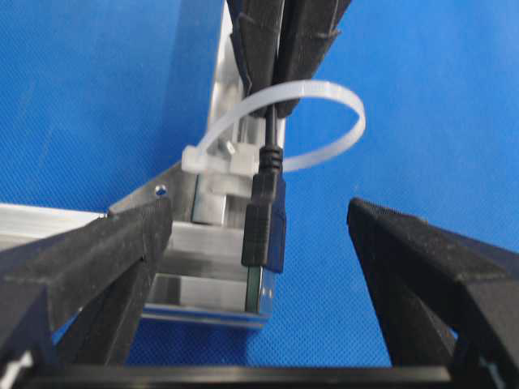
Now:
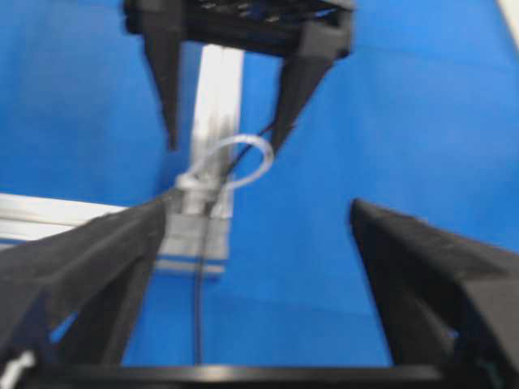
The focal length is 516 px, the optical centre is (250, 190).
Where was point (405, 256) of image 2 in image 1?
on the gripper
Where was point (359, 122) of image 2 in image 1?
[501, 27]
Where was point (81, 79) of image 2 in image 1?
out of view
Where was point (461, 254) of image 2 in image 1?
on the gripper
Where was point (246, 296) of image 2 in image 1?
[309, 364]
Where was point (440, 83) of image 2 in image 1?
out of view
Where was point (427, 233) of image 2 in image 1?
on the gripper
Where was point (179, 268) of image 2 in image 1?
[188, 321]
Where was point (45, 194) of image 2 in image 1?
out of view
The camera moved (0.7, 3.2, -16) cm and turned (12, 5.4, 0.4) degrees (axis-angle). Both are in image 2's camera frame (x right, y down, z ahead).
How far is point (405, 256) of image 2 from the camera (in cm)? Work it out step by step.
Same point in image 1: it moves with the camera, so can't triangulate
Depth ≈ 10.7 cm
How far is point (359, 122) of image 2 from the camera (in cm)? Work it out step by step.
Same point in image 1: (501, 27)
Lens distortion: small
Corrected for the turn = (501, 27) rotated by (-12, -5.4, -0.4) degrees = (434, 143)
Shift in x = 434 − 359 = 75 px
Pixels from centre = 434 − 250 = 184 px
Depth = (focal length × move right − pixels from centre × move ahead) ÷ shift = (516 × 0.7 − 184 × (-16)) ÷ 75 = (361.2 − (-2944)) ÷ 75 = 3305.2 ÷ 75 = 44.1 cm
